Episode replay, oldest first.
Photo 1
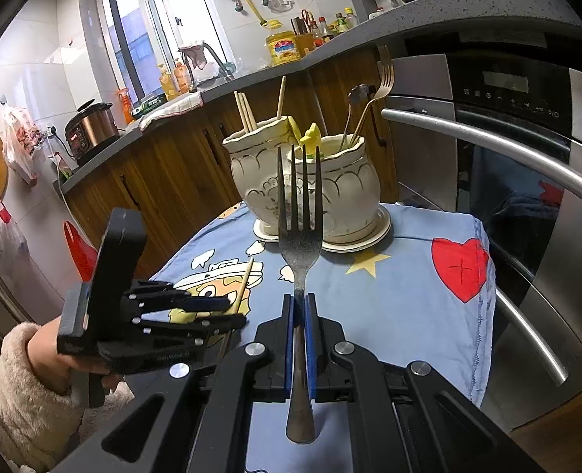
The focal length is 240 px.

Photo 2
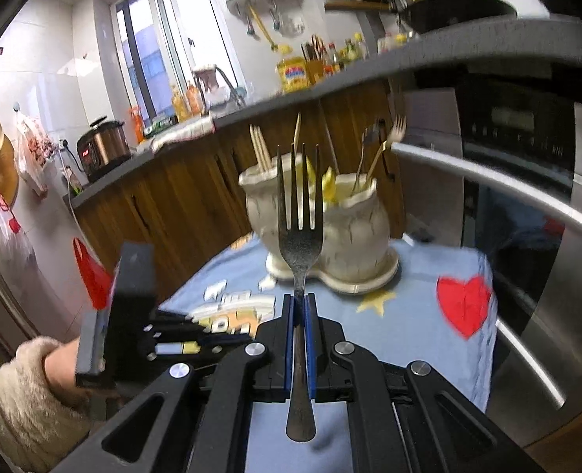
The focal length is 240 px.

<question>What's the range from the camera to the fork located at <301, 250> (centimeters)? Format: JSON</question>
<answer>{"result_cm": 12.9}</answer>
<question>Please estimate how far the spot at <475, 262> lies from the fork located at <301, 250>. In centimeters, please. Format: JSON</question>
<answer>{"result_cm": 25.1}</answer>
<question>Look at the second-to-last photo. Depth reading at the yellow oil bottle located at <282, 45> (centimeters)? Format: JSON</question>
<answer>{"result_cm": 94.5}</answer>
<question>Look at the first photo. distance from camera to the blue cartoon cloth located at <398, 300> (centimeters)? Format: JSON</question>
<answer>{"result_cm": 19.7}</answer>
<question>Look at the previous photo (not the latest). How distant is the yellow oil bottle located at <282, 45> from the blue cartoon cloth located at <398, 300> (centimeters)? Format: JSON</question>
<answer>{"result_cm": 127.6}</answer>
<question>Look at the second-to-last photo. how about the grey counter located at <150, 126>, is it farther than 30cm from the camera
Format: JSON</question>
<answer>{"result": true}</answer>
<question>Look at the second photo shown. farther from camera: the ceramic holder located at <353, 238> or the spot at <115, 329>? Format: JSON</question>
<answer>{"result": "ceramic holder located at <353, 238>"}</answer>
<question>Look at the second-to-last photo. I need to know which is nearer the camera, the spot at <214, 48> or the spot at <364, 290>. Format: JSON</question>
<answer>{"result": "spot at <364, 290>"}</answer>
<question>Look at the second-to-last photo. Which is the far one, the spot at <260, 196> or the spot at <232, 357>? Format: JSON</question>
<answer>{"result": "spot at <260, 196>"}</answer>
